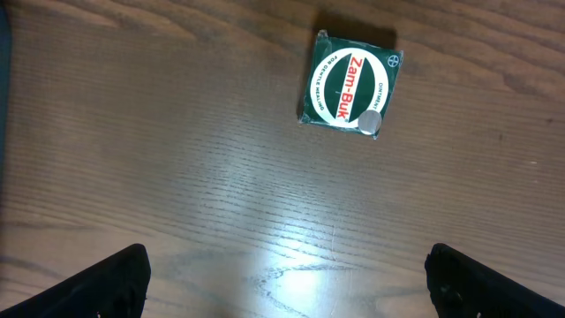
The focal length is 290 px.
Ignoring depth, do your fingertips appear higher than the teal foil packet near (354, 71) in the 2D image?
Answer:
No.
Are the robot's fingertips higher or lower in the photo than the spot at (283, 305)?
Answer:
Higher.
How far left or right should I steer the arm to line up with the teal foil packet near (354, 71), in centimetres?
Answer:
4.8 centimetres to the right.
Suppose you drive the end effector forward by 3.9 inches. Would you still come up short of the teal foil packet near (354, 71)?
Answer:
Yes.
